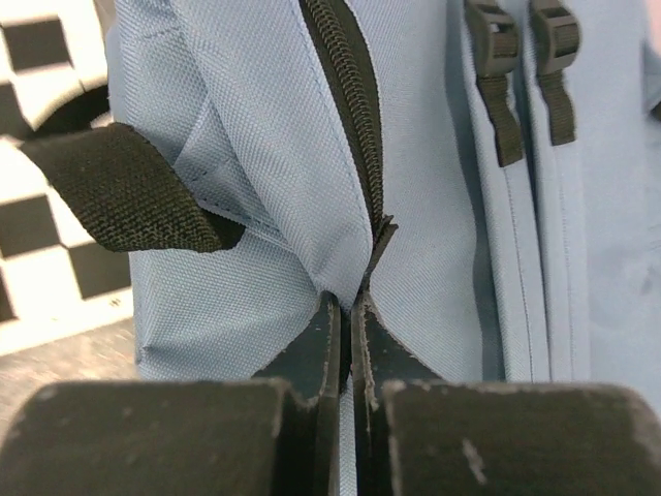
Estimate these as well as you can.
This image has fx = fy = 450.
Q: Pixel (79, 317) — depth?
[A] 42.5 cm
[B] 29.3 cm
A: [B] 29.3 cm
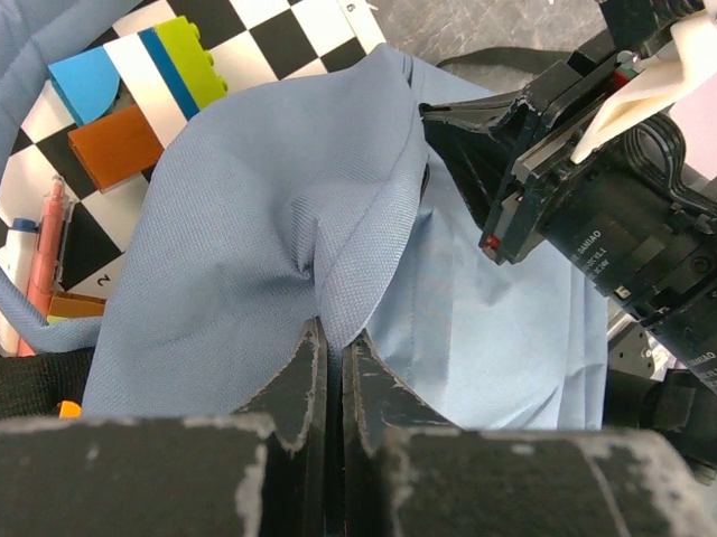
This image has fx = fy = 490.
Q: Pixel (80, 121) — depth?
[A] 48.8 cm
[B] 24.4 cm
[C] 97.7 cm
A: [B] 24.4 cm
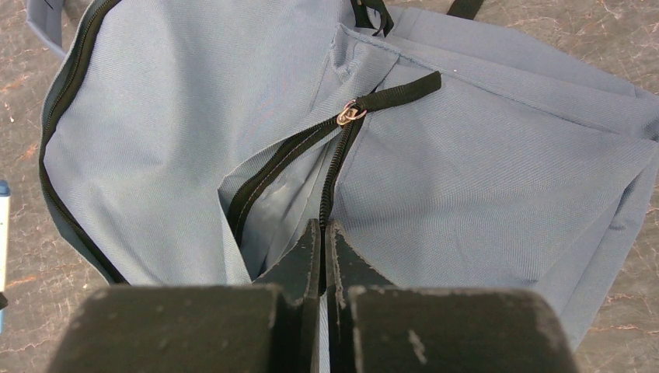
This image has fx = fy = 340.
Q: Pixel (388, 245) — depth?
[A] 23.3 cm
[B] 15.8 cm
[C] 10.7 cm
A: [A] 23.3 cm
